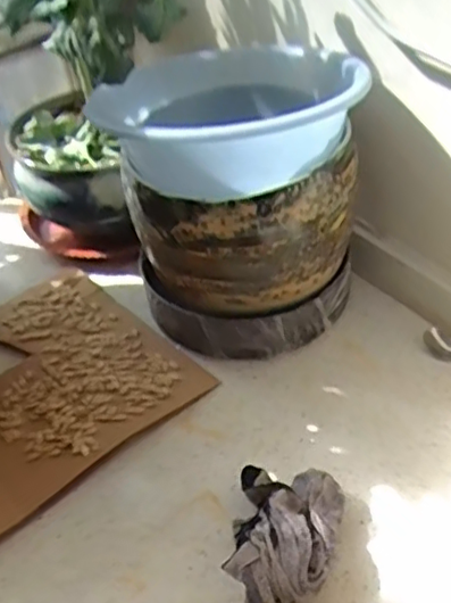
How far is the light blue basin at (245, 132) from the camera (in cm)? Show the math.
Edge pixels: (84, 111), (372, 81)
Physical size ≈ 25.7 cm
Size in the image = √((372 - 84)² + (111 - 81)²) = 290 px
Focal length ≈ 680 px
Depth = focal length × physical size / size in the image = 680 × 25.7 / 290 = 60.3 cm
